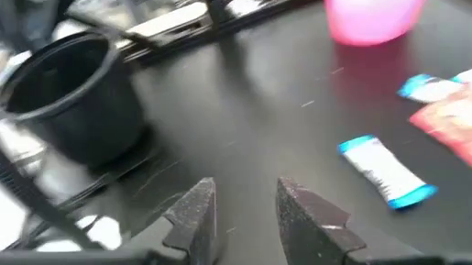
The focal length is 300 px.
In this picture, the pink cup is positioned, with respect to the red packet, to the left.
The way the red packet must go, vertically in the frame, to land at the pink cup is up.
